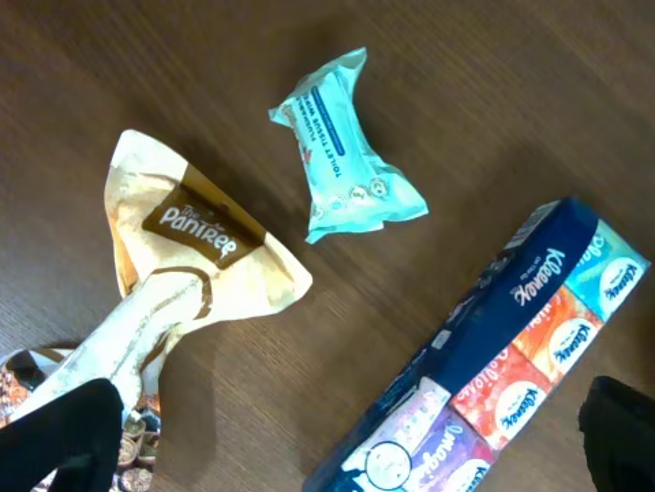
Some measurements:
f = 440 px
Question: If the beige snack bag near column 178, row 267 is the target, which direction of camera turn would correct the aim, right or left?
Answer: Left.

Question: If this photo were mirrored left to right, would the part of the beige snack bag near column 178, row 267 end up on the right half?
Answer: Yes.

